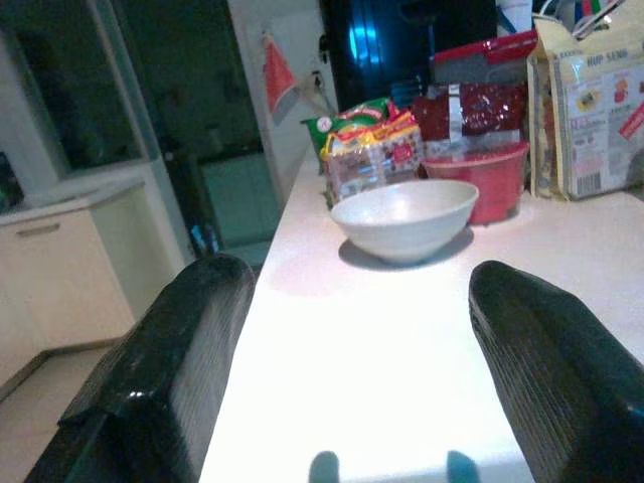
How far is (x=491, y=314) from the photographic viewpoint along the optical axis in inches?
3.52

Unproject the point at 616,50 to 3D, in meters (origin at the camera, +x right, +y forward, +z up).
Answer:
(0.323, 0.451, 0.212)

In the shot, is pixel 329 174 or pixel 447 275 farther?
pixel 329 174

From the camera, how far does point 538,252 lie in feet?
1.32

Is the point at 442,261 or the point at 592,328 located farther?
the point at 442,261

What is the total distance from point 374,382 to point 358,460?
0.204ft

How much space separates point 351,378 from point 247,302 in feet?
0.65

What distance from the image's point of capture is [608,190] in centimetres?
49.8

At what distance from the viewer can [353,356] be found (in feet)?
1.00

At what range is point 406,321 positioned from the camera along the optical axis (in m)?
0.34

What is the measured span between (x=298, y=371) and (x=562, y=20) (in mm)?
569

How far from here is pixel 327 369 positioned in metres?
0.30

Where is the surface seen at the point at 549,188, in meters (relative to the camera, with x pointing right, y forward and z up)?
(0.291, 0.527, 0.069)

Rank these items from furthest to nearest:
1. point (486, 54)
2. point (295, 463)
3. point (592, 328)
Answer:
1. point (486, 54)
2. point (295, 463)
3. point (592, 328)

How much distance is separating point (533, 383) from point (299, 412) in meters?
0.21

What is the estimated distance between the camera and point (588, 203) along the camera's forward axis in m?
0.49

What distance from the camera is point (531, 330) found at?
7.2 centimetres

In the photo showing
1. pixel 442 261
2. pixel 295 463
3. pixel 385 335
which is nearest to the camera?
pixel 295 463

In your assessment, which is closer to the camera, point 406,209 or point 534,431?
point 534,431

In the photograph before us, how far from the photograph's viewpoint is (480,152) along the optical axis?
540mm

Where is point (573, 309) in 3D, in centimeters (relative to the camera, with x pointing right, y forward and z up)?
(4.3, 7.1, -1.2)

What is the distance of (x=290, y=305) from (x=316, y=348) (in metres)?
0.09

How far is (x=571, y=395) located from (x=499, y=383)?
1.04 inches
